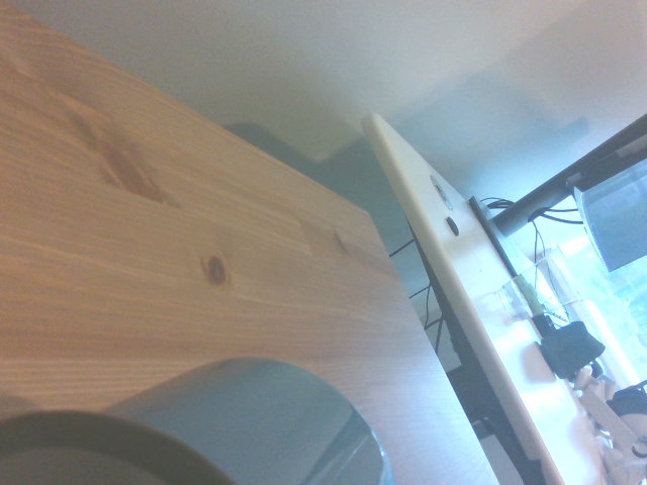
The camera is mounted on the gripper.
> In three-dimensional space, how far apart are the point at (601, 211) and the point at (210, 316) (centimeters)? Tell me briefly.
roughly 103.4 centimetres
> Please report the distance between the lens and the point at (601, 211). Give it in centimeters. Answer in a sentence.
The point at (601, 211) sits about 113.5 centimetres away.
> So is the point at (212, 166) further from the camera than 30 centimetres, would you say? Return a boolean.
True
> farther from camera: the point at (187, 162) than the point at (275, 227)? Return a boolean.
False
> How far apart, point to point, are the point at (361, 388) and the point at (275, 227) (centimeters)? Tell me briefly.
Best guess: 11.4 centimetres.
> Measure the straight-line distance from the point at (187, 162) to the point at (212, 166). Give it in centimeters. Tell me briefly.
About 2.5 centimetres apart.
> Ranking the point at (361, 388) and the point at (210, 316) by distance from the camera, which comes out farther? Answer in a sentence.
The farther one is the point at (361, 388).
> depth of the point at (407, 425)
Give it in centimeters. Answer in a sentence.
I'd say 40.7 centimetres.
